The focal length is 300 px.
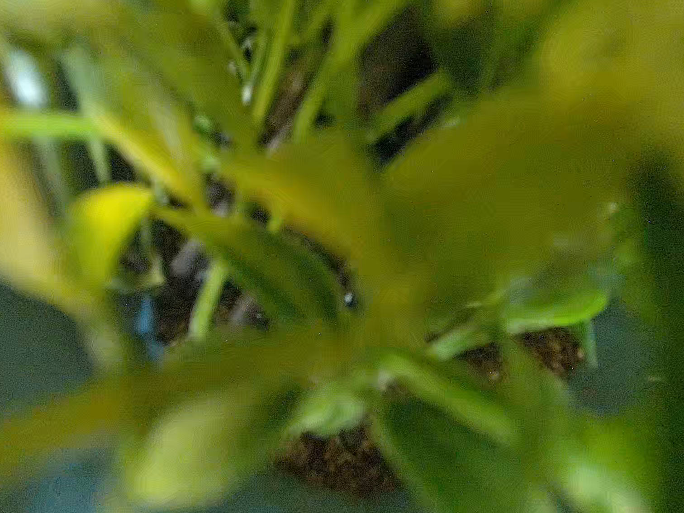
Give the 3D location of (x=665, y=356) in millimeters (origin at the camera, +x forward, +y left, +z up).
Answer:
(42, -42, -12)

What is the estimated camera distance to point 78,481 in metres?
0.11

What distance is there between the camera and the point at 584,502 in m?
0.07

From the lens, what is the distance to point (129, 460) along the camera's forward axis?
2.69 inches

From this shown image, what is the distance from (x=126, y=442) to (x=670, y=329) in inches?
3.43

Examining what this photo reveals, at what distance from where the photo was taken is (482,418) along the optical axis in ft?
0.17

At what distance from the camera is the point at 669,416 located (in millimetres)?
42

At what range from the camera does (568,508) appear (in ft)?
0.22

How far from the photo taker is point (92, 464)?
0.362ft

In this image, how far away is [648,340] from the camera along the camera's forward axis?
45 millimetres

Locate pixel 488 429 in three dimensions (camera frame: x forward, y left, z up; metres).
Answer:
(0.052, -0.024, -0.026)

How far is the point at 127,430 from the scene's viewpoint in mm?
47

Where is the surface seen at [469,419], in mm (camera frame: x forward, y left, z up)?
(52, -21, -25)
